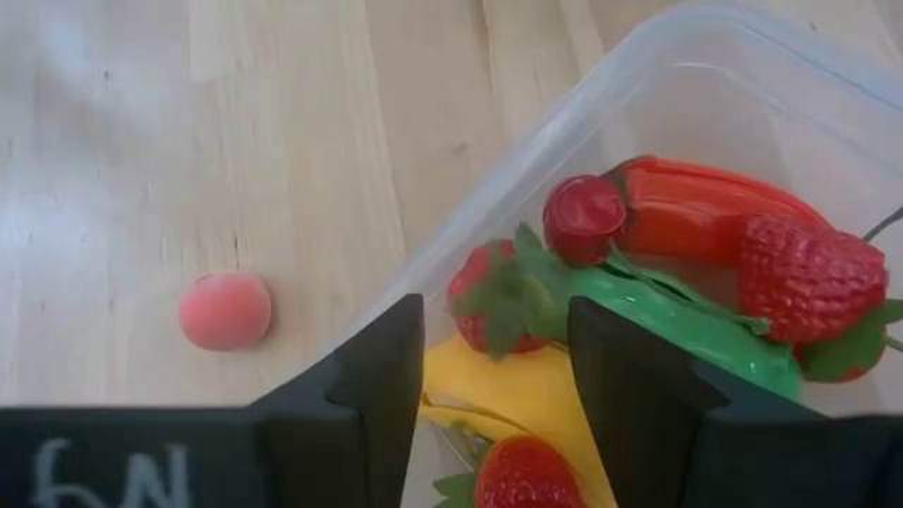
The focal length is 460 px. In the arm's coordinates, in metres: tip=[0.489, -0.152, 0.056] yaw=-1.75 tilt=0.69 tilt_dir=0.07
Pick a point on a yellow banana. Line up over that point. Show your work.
Yellow banana: at (515, 395)
Where the gripper would land: (498, 337)
Error right in the image ≈ 0.004 m
Error up in the image ≈ -0.016 m
Image right, in the arm's axes = (cos(yaw), sin(yaw)) = (cos(-1.75), sin(-1.75)) = (-0.178, -0.984)
Image up, in the arm's axes = (-sin(yaw), cos(yaw)) = (0.984, -0.178)
Move = error right * image right + error up * image up = 0.004 * (-0.178, -0.984) + (-0.016) * (0.984, -0.178) = (-0.016, -0.001) m
New position = tip + move = (0.489, -0.152) + (-0.016, -0.001) = (0.473, -0.153) m
Distance to move = sqrt((-0.016)^2 + (-0.001)^2) = 0.016 m
Lined up before the move (within 0.02 m)? 0.016 < 0.02, so yes
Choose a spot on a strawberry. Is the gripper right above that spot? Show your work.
Strawberry: at (809, 275)
Where the gripper would land: (498, 337)
Error right in the image ≈ 0.077 m
Error up in the image ≈ 0.013 m
Image right, in the arm's axes = (cos(yaw), sin(yaw)) = (cos(-1.75), sin(-1.75)) = (-0.178, -0.984)
Image up, in the arm's axes = (-sin(yaw), cos(yaw)) = (0.984, -0.178)
Move = error right * image right + error up * image up = 0.077 * (-0.178, -0.984) + 0.013 * (0.984, -0.178) = (-0.001, -0.078) m
New position = tip + move = (0.489, -0.152) + (-0.001, -0.078) = (0.488, -0.230) m
Distance to move = sqrt((-0.001)^2 + (-0.078)^2) = 0.078 m
Lined up (within 0.02 m)? 0.078 >= 0.02, so no
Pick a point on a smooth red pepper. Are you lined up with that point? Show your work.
Smooth red pepper: at (706, 205)
Where the gripper would land: (498, 337)
Error right in the image ≈ 0.060 m
Error up in the image ≈ 0.037 m
Image right, in the arm's axes = (cos(yaw), sin(yaw)) = (cos(-1.75), sin(-1.75)) = (-0.178, -0.984)
Image up, in the arm's axes = (-sin(yaw), cos(yaw)) = (0.984, -0.178)
Move = error right * image right + error up * image up = 0.060 * (-0.178, -0.984) + 0.037 * (0.984, -0.178) = (0.026, -0.066) m
New position = tip + move = (0.489, -0.152) + (0.026, -0.066) = (0.515, -0.218) m
Distance to move = sqrt(0.026^2 + (-0.066)^2) = 0.071 m
Lined up (within 0.02 m)? 0.071 >= 0.02, so no
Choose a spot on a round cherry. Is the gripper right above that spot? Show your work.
Round cherry: at (584, 219)
Where the gripper would land: (498, 337)
Error right in the image ≈ 0.026 m
Error up in the image ≈ 0.033 m
Image right, in the arm's axes = (cos(yaw), sin(yaw)) = (cos(-1.75), sin(-1.75)) = (-0.178, -0.984)
Image up, in the arm's axes = (-sin(yaw), cos(yaw)) = (0.984, -0.178)
Move = error right * image right + error up * image up = 0.026 * (-0.178, -0.984) + 0.033 * (0.984, -0.178) = (0.028, -0.031) m
New position = tip + move = (0.489, -0.152) + (0.028, -0.031) = (0.517, -0.183) m
Distance to move = sqrt(0.028^2 + (-0.031)^2) = 0.042 m
Lined up (within 0.02 m)? 0.042 >= 0.02, so no
